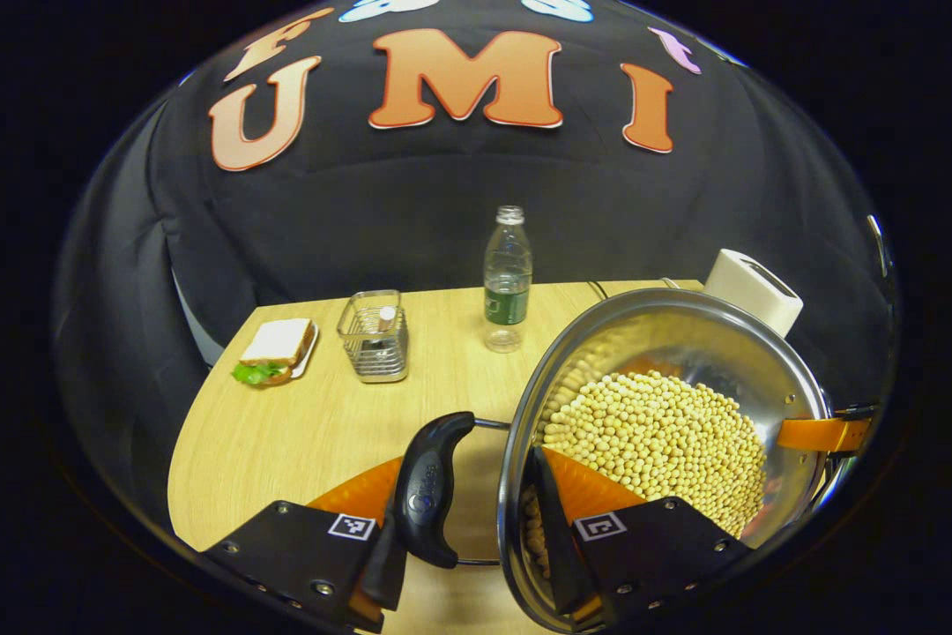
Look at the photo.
1. Using screen coordinates where y increases downward, is the dy needed to move a cursor from the black handle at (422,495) to the bottle at (509,261) positive or negative?
negative
2. If a depth image from this camera shows near things brighter, would the bottle at (509,261) appear brighter than the black handle?
no
